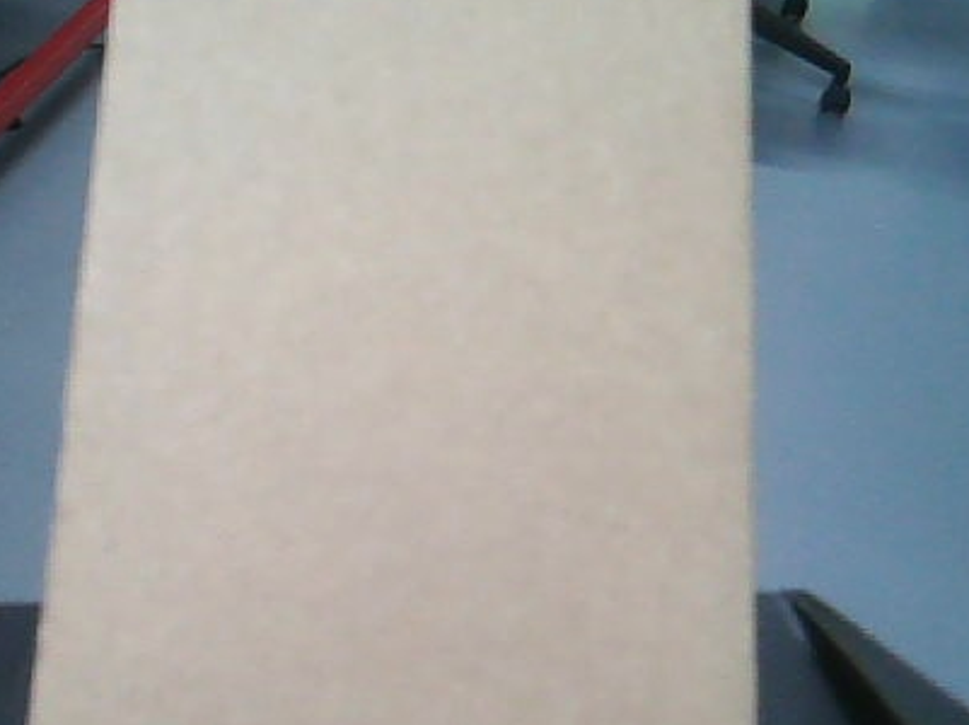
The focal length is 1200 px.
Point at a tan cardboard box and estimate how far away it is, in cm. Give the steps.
Position in the image: (395, 390)
Edge pixels: (68, 389), (752, 389)
Size in pixels = 752 - 68 = 684 px
Actual size ≈ 4.6 cm
Depth = focal length * actual size / size in pixels = 1200 * 4.6 / 684 = 8.1 cm
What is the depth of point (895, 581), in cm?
120.7
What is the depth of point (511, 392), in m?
0.081
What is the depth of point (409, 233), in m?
0.082
